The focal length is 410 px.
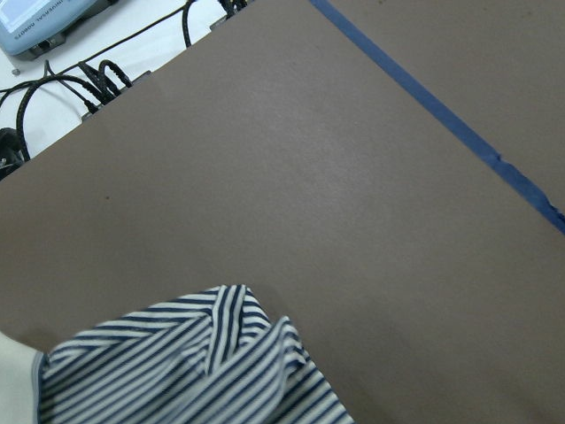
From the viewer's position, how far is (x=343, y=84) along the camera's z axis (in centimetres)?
28.6

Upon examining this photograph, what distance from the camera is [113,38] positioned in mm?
512

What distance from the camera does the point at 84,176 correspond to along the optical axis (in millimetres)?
308

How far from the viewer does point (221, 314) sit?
23.5cm

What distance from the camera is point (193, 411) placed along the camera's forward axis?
0.687 ft

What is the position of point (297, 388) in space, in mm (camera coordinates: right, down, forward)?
(8, 91, 213)

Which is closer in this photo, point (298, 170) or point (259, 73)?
point (298, 170)

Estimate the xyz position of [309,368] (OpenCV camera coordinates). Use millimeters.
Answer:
(14, 83, 216)

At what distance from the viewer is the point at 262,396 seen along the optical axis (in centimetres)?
21.0

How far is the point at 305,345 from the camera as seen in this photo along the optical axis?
227 mm

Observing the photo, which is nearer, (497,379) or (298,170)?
(497,379)

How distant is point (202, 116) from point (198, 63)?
0.052 metres

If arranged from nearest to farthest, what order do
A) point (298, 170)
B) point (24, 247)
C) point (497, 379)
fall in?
point (497, 379) < point (298, 170) < point (24, 247)

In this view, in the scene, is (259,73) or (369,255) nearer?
(369,255)

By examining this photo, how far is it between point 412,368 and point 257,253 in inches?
4.25

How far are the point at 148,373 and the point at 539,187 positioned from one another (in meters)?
0.245

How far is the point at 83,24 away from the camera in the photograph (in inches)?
21.17

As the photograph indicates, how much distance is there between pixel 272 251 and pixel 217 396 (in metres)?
0.086

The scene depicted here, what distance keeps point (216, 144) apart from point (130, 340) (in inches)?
5.51

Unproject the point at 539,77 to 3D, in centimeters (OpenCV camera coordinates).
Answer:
(16.1, -8.4, 25.5)

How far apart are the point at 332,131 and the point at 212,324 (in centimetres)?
14.5

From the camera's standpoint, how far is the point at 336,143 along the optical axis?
270mm

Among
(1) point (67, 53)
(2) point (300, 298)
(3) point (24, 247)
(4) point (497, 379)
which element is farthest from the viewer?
(1) point (67, 53)
